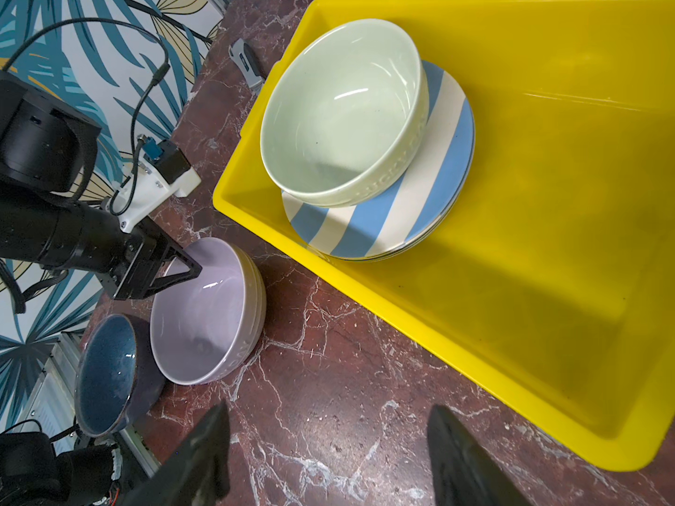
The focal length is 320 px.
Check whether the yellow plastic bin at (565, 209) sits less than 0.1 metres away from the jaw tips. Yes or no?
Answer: No
